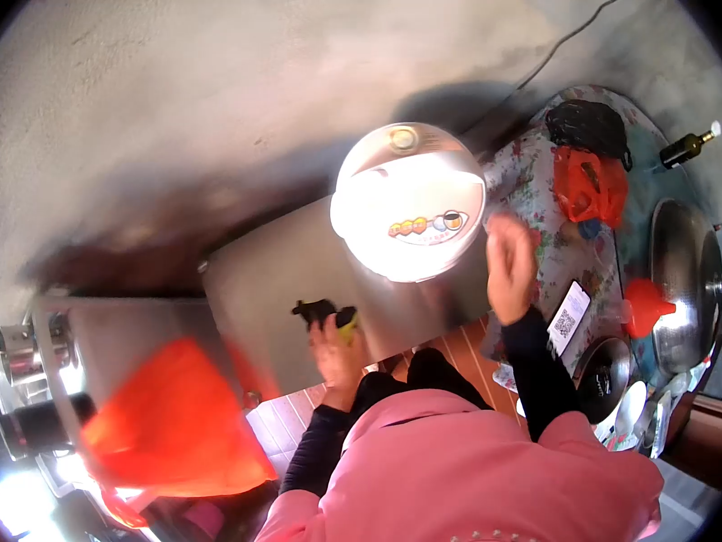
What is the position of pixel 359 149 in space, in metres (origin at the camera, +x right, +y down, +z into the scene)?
(-0.001, -0.151, 0.323)

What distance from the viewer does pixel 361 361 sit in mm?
430

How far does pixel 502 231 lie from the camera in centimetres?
25.6

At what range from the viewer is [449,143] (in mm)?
322

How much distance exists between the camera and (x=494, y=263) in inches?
10.47

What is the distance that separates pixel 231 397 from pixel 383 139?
1.657 ft

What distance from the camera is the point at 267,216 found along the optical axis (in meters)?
0.516

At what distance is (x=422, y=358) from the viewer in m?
0.917

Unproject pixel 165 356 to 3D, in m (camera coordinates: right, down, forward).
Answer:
(-0.350, 0.152, 0.391)

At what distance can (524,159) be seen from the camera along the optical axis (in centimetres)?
56.4

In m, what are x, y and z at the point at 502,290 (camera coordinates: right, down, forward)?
(0.153, 0.021, 0.273)

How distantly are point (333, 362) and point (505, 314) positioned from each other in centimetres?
26.6

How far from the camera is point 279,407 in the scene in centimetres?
123.1

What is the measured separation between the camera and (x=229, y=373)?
1.567ft

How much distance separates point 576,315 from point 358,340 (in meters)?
0.473

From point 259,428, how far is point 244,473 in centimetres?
98.0
